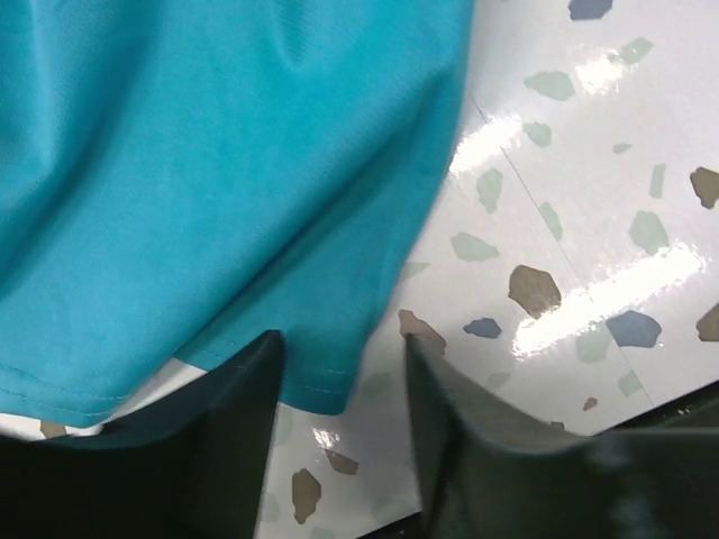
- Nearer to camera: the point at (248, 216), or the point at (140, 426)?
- The point at (140, 426)
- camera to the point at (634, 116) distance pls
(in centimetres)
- About 13.8 cm
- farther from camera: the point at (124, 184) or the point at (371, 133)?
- The point at (124, 184)
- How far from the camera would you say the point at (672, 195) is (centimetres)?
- About 13.6 cm
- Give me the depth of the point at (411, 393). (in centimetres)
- About 13.1 cm
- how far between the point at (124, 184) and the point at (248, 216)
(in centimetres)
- About 5.7 cm
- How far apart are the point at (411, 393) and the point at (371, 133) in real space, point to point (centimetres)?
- About 8.1 cm
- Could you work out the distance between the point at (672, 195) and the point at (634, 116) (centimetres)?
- About 2.8 cm
